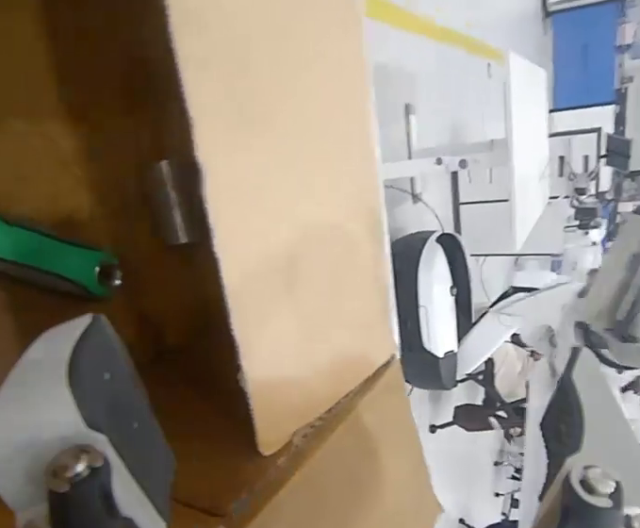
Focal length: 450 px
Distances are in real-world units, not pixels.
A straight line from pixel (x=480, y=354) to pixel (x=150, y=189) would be 1.84 m long.
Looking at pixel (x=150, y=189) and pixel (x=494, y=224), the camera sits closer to pixel (x=150, y=189).
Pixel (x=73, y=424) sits 0.08 m from the camera.
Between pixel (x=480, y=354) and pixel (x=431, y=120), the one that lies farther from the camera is pixel (x=431, y=120).
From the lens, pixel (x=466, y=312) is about 2.03 m away.
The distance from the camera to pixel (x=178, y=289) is 0.31 m.
